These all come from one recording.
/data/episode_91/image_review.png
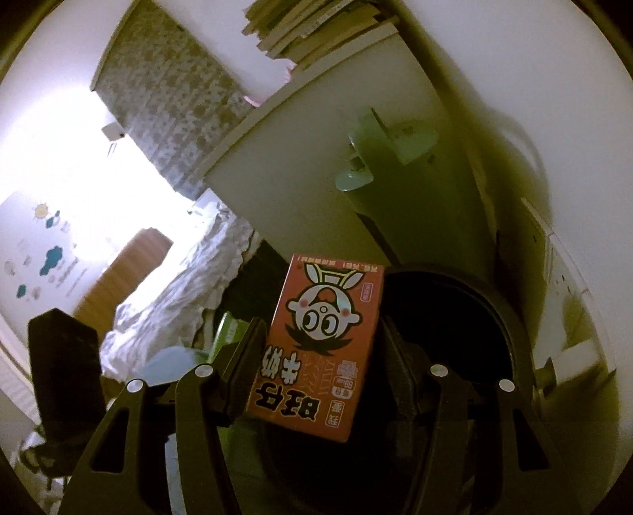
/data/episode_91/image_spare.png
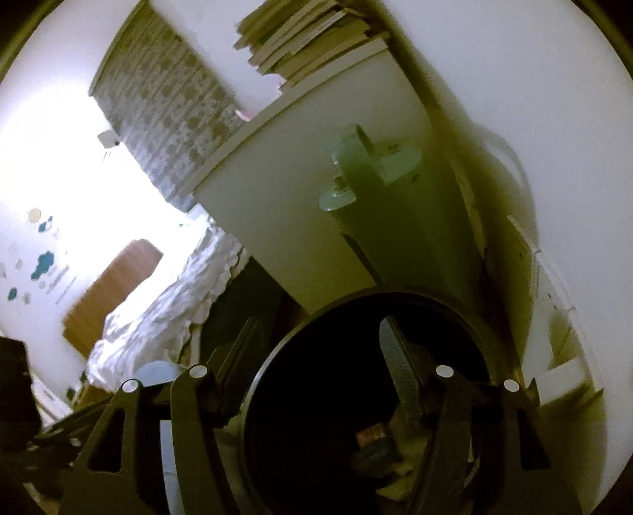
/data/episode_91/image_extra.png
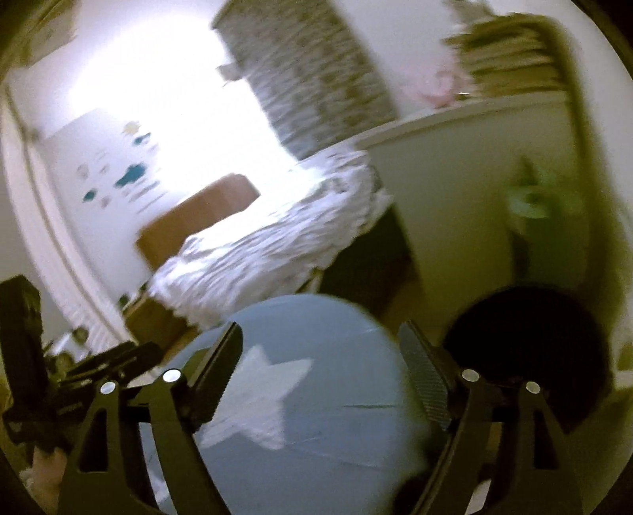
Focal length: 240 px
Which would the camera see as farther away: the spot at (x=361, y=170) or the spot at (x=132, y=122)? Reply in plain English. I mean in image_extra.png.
Out of the spot at (x=361, y=170) and the spot at (x=132, y=122), the one further from the camera is the spot at (x=132, y=122).
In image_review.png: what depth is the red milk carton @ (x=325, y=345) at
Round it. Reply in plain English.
From the lens, the red milk carton @ (x=325, y=345) is about 10 cm away.
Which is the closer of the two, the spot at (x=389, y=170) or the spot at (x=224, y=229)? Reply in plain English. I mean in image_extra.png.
Checking the spot at (x=389, y=170) against the spot at (x=224, y=229), the one with less depth is the spot at (x=389, y=170).
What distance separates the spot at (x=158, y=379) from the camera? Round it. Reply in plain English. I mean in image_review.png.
In camera coordinates, the spot at (x=158, y=379) has a depth of 33 cm.
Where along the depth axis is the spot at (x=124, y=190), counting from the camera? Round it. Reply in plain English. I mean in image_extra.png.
Relative to the camera, the spot at (x=124, y=190) sits at a depth of 192 cm.
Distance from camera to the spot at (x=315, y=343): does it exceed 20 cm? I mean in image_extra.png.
yes
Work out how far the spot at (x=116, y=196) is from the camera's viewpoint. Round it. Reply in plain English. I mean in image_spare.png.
Measured from the camera, the spot at (x=116, y=196) is 206 cm away.
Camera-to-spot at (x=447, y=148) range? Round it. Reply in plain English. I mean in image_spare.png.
The distance between the lens and the spot at (x=447, y=148) is 43 cm.
